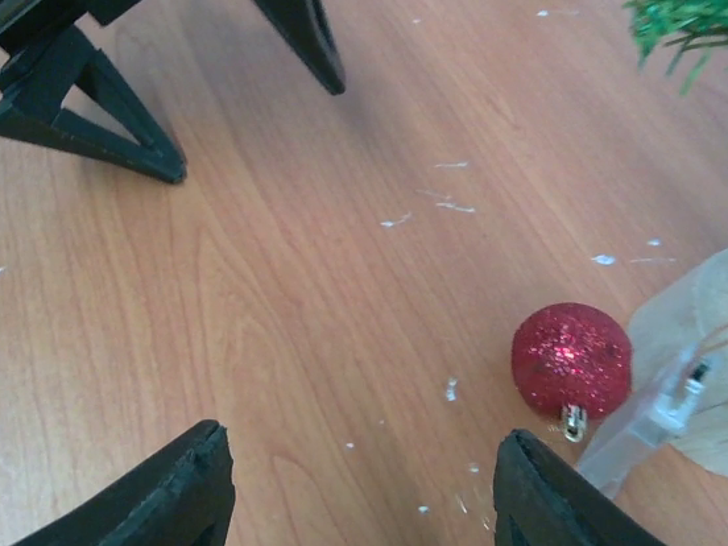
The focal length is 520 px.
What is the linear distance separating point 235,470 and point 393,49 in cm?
27.0

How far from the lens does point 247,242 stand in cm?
24.5

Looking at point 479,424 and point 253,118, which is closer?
point 479,424

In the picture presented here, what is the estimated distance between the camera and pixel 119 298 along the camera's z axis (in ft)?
0.72

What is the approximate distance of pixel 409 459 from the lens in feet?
0.68

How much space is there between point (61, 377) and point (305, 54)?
15.6 cm

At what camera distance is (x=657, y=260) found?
286mm

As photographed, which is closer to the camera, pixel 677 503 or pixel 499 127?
pixel 677 503

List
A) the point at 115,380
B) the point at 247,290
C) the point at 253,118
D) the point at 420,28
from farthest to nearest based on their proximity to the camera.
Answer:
1. the point at 420,28
2. the point at 253,118
3. the point at 247,290
4. the point at 115,380

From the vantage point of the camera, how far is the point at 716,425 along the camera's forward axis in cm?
20.7

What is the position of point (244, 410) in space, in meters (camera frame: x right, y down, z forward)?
(-0.048, 0.055, 0.206)

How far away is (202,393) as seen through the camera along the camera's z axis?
0.678 ft

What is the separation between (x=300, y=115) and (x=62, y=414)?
7.47 inches

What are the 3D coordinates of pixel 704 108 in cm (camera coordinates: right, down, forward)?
(24.5, -11.8, 36.7)

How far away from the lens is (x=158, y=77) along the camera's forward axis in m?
0.29

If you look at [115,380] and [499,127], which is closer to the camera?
[115,380]

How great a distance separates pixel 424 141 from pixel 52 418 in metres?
0.23

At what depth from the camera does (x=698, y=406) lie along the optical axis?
0.21 m

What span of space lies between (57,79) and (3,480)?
0.15 m

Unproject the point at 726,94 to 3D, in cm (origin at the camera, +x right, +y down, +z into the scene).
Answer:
(26.9, -13.3, 38.0)

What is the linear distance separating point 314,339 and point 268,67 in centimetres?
17.4

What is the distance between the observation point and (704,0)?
0.14 metres

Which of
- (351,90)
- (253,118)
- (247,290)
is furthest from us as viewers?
(351,90)
